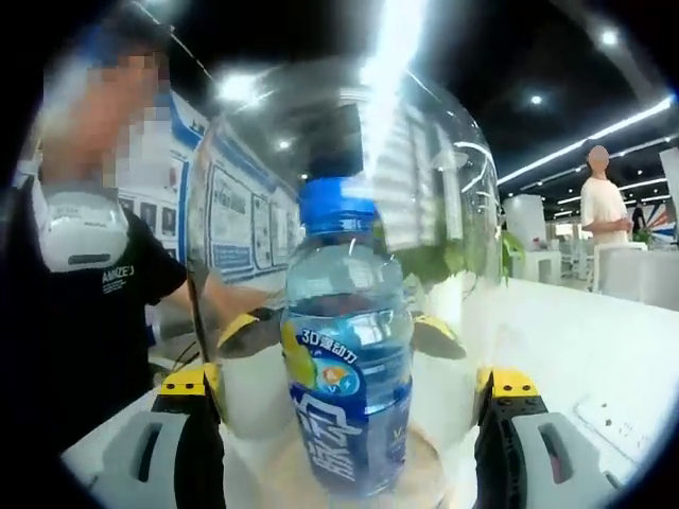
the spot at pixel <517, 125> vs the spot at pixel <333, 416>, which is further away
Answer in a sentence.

Of the two, the spot at pixel <517, 125> and the spot at pixel <333, 416>, the farther is the spot at pixel <517, 125>.

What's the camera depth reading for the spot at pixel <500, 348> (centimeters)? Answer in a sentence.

Along the camera's viewing axis, the spot at pixel <500, 348> is 32.4 cm out.

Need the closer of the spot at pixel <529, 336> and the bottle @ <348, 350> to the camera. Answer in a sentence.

Between the spot at pixel <529, 336> and the bottle @ <348, 350>, the one that comes first in depth is the bottle @ <348, 350>.

